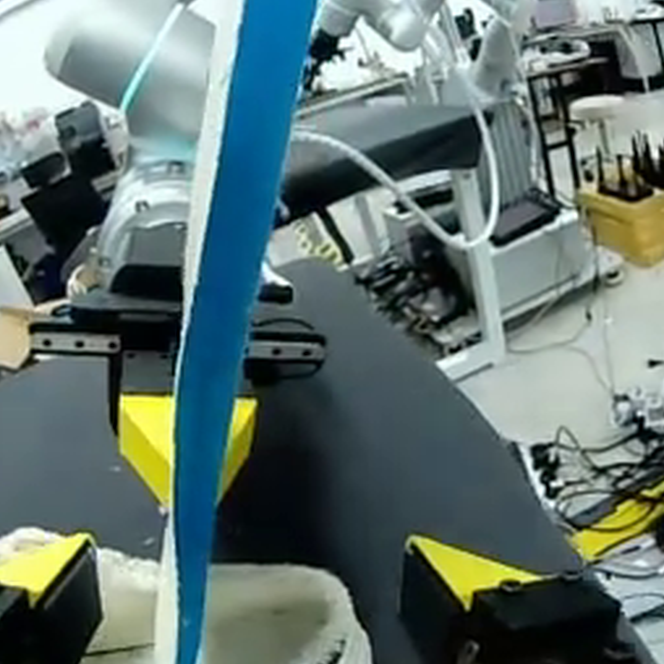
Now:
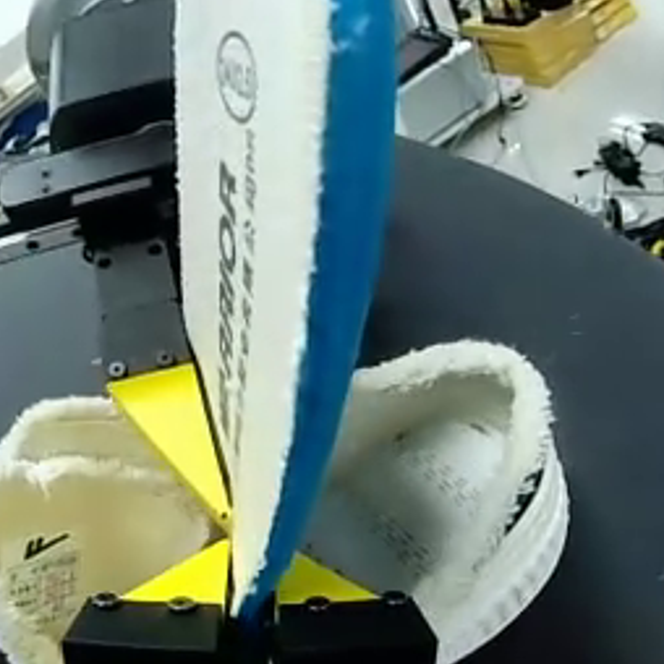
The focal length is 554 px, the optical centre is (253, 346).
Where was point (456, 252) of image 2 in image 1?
[389, 476]
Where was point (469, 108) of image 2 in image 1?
[562, 279]
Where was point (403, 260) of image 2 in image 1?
[349, 470]
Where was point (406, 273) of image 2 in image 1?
[345, 482]
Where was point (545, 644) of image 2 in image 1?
out of view
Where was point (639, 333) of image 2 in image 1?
hidden
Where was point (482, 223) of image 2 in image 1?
[422, 455]
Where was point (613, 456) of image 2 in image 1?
out of view
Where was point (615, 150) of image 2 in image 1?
out of view
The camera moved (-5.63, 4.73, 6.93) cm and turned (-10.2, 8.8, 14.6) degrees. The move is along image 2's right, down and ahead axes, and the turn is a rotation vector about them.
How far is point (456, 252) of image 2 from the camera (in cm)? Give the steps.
Match in image 1: (389, 476)
Lens distortion: too large to triangulate
Estimated depth: about 24.4 cm
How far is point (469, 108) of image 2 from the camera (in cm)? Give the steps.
Match in image 1: (562, 279)
Lens distortion: too large to triangulate
Estimated depth: about 160.0 cm
